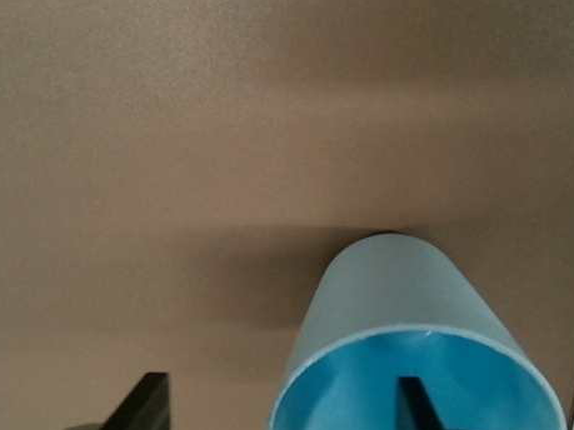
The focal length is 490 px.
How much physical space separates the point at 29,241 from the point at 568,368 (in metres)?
0.237

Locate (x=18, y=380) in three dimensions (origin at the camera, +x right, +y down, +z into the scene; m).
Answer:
(-0.129, 0.080, 0.237)

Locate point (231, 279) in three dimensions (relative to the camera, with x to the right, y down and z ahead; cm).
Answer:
(-2.3, 2.7, 20.5)

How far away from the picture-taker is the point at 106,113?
188mm

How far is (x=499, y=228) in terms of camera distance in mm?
184

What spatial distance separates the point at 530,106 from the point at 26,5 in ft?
0.602

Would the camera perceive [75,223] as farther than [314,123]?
Yes

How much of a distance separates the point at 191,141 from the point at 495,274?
13.1cm

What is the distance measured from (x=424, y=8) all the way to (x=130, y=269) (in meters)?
0.154

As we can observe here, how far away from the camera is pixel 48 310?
8.70 inches

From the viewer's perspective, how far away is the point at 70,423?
242mm

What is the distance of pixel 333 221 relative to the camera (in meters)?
0.191

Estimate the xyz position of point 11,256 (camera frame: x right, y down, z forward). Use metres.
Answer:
(-0.118, 0.018, 0.214)

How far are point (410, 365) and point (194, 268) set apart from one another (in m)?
0.100

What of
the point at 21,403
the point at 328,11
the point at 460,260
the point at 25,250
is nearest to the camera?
the point at 328,11

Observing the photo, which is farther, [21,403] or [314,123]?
[21,403]

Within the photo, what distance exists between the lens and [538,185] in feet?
0.580

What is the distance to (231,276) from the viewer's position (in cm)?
20.5

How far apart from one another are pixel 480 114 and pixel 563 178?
0.040 meters

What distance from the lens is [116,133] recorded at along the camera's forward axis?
19.0 centimetres

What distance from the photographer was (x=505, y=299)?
19.3 cm

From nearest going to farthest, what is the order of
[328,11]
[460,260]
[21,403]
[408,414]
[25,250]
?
[408,414], [328,11], [460,260], [25,250], [21,403]
